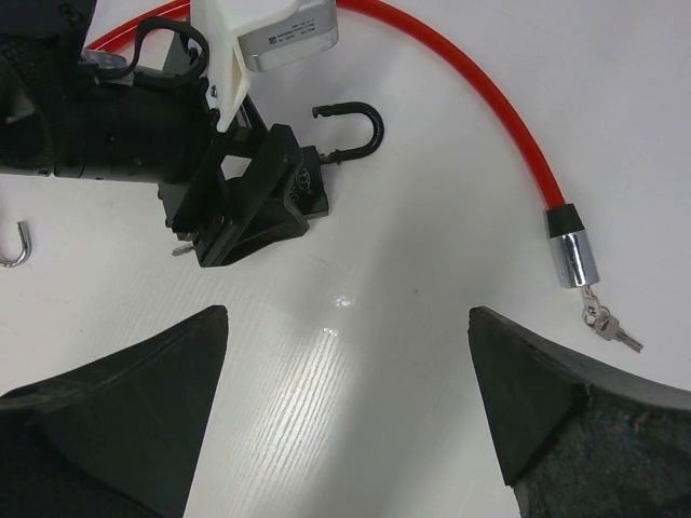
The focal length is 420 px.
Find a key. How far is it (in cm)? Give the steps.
Location: (608, 328)
Opposite edges: (597, 318), (637, 352)
Apparent size = √((637 - 597)² + (352 - 318)²) = 52 px
Physical size ≈ 3.9 cm
Distance = focal length × physical size / apparent size = 420 × 3.9 / 52 = 31.5 cm
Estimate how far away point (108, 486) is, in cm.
7.7
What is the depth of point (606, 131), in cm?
32.5
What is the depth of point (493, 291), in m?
0.32
